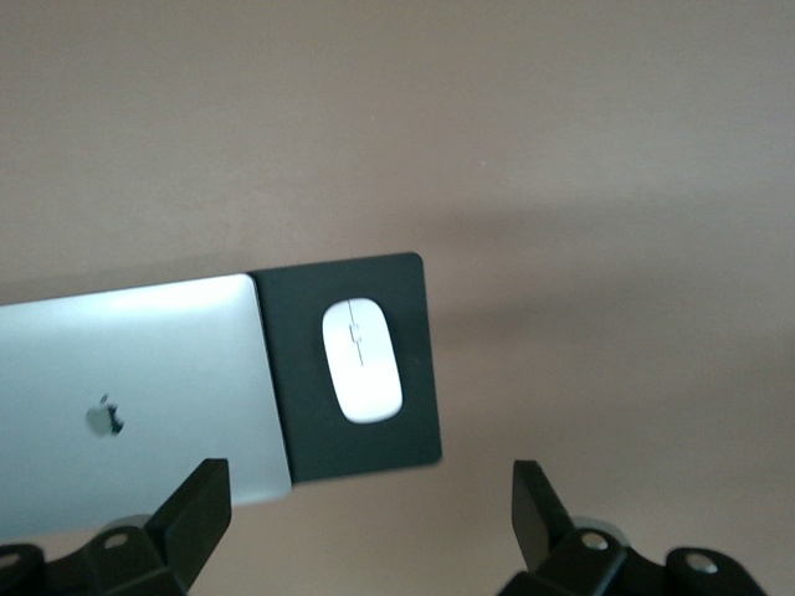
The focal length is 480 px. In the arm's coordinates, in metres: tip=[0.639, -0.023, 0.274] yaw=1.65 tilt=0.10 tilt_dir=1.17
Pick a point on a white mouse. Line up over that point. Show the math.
White mouse: at (357, 340)
Where the gripper would land: (364, 334)
Error right in the picture ≈ -0.006 m
Error up in the picture ≈ -0.006 m
Picture right, in the arm's axes = (cos(yaw), sin(yaw)) = (cos(1.65), sin(1.65)) = (-0.079, 0.997)
Picture up, in the arm's axes = (-sin(yaw), cos(yaw)) = (-0.997, -0.079)
Move = error right × picture right + error up × picture up = -0.006 × (-0.079, 0.997) + (-0.006) × (-0.997, -0.079) = (0.006, -0.006) m
Target = tip + move = (0.639, -0.023) + (0.006, -0.006) = (0.645, -0.029) m
Distance to move = √(0.006² + (-0.006)²) = 0.008 m
Already lined up (within 0.02 m)? 0.008 < 0.02, so yes
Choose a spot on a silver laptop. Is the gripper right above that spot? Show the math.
Silver laptop: at (128, 385)
Where the gripper would land: (364, 334)
Error right in the picture ≈ -0.207 m
Error up in the picture ≈ -0.040 m
Picture right, in the arm's axes = (cos(yaw), sin(yaw)) = (cos(1.65), sin(1.65)) = (-0.079, 0.997)
Picture up, in the arm's axes = (-sin(yaw), cos(yaw)) = (-0.997, -0.079)
Move = error right × picture right + error up × picture up = -0.207 × (-0.079, 0.997) + (-0.040) × (-0.997, -0.079) = (0.056, -0.203) m
Target = tip + move = (0.639, -0.023) + (0.056, -0.203) = (0.695, -0.226) m
Distance to move = √(0.056² + (-0.203)²) = 0.211 m
Lined up (within 0.02 m)? 0.211 ≥ 0.02, so no
